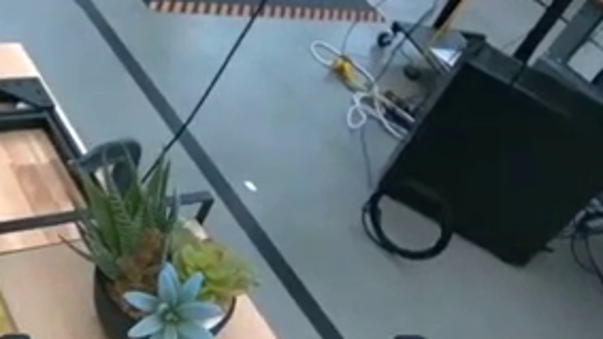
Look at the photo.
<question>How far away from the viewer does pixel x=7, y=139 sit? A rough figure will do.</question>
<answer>32 in</answer>
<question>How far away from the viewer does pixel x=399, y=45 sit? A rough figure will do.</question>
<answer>139 in</answer>
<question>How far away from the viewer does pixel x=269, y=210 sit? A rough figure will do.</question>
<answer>93 in</answer>
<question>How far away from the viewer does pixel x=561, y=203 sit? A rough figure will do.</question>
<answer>99 in</answer>
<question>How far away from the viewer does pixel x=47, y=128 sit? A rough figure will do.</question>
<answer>33 in</answer>
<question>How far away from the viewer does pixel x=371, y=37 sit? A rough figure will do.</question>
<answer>152 in</answer>
